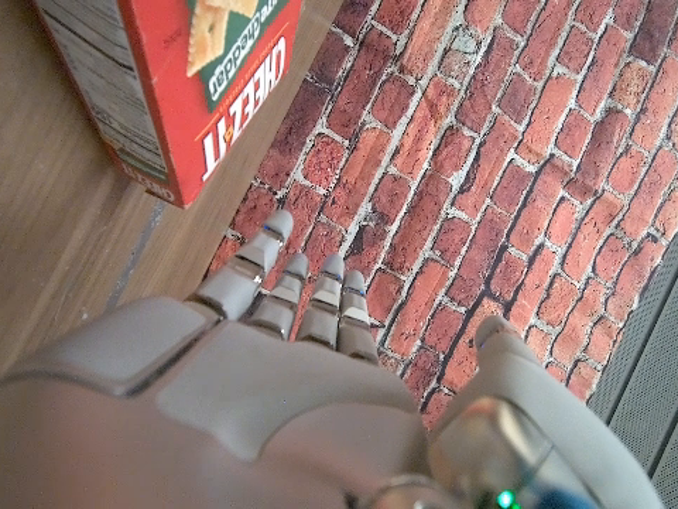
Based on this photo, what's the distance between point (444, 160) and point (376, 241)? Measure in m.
0.201 meters

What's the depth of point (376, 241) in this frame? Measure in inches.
Somewhere near 24.7 inches.

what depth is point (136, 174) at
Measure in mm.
About 219 millimeters.

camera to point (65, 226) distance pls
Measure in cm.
21.1 centimeters from the camera.

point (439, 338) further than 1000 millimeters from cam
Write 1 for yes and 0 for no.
0

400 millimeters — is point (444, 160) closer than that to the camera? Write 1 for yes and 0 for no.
0

